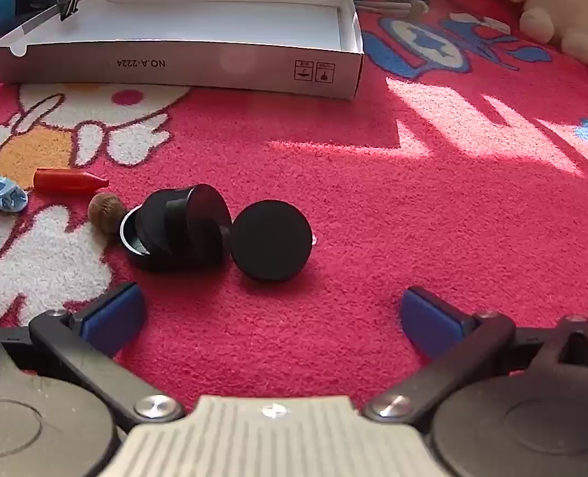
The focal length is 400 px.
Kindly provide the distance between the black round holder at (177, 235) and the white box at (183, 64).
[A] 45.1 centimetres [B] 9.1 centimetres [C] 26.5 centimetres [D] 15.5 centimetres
[D]

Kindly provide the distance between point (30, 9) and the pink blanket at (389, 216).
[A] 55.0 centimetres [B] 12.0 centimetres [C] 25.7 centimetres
[A]

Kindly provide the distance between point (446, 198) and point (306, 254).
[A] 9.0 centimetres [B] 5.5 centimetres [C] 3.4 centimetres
[A]

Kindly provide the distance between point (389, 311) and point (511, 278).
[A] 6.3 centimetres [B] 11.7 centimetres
[A]

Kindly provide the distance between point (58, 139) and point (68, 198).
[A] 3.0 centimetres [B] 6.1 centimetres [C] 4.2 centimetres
[B]

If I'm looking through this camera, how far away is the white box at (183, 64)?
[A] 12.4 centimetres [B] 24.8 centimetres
[B]

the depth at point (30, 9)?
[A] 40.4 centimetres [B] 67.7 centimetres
[A]

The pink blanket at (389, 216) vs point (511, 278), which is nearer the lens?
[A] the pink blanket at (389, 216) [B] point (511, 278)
[B]

